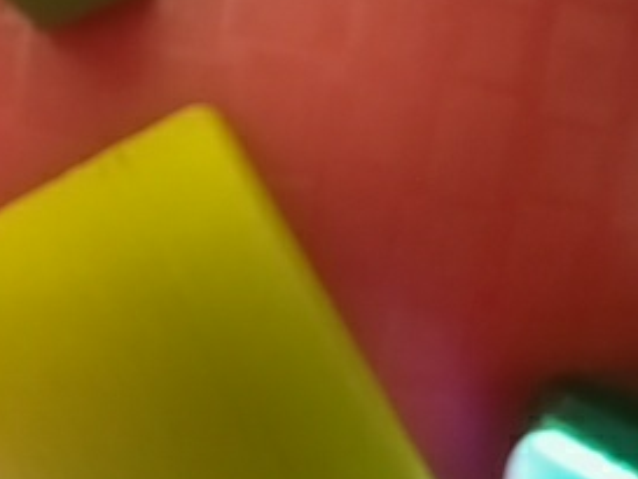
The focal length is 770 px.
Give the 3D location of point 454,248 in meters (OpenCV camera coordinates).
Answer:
(0.011, 0.001, 0.065)

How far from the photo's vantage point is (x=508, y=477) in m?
0.066

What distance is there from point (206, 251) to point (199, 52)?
0.017 metres

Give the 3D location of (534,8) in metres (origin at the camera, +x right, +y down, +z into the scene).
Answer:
(0.017, -0.019, 0.063)

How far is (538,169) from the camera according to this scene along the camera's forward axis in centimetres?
6.5

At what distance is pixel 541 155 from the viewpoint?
0.065m

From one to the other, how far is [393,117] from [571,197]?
17mm

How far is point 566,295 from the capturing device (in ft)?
0.220

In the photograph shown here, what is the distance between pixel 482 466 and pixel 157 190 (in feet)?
0.122

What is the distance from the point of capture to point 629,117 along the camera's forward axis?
66mm

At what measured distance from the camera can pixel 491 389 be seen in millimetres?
67

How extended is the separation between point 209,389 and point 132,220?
13 millimetres

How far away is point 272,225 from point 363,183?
12 millimetres

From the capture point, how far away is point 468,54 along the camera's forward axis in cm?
6.3

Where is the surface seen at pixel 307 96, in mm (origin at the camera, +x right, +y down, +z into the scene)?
(-1, -11, 61)

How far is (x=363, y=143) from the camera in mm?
62

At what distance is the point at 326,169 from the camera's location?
0.062 m

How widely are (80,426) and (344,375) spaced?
1.8 centimetres
